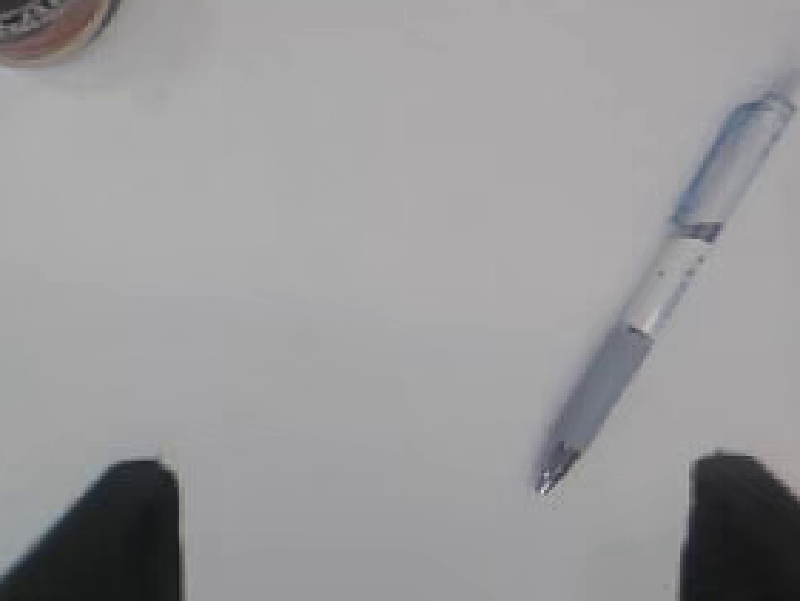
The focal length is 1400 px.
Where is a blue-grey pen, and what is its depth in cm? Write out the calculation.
Pixel: (755, 123)
Opposite edges: (536, 486), (776, 91)
Span in pixels = sqrt((776 - 536)^2 + (486 - 91)^2) = 462 px
True span ≈ 13.8 cm
Distance = focal length * true span / span in pixels = 1400 * 13.8 / 462 = 41.8 cm
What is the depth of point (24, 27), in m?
0.38
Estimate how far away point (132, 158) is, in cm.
42.4
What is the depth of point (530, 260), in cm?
42.4
